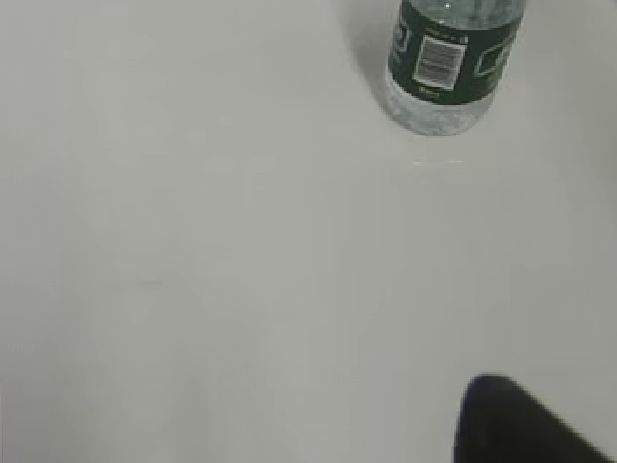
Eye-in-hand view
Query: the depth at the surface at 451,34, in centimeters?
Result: Its depth is about 41.0 centimeters.
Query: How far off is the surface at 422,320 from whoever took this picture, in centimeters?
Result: Somewhere near 40.0 centimeters.
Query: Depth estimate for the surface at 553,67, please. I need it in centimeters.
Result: The depth is 50.8 centimeters.
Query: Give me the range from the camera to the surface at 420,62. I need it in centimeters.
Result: Its depth is about 43.1 centimeters.
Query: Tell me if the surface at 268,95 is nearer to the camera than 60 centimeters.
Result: Yep
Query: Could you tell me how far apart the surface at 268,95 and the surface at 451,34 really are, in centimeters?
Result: ~11.7 centimeters
